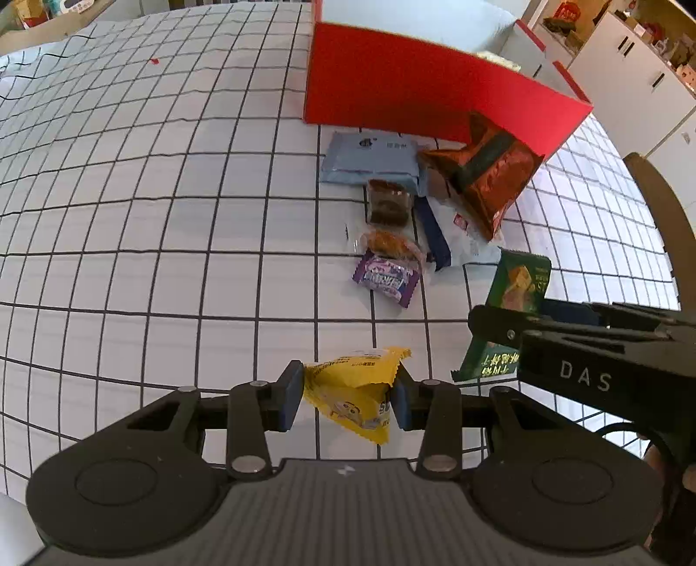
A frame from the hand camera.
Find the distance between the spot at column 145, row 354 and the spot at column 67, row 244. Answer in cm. 12.7
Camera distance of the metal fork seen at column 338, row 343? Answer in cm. not in the image
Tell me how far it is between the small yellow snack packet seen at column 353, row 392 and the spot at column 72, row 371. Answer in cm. 20.0
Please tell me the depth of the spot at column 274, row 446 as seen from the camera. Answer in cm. 17.9
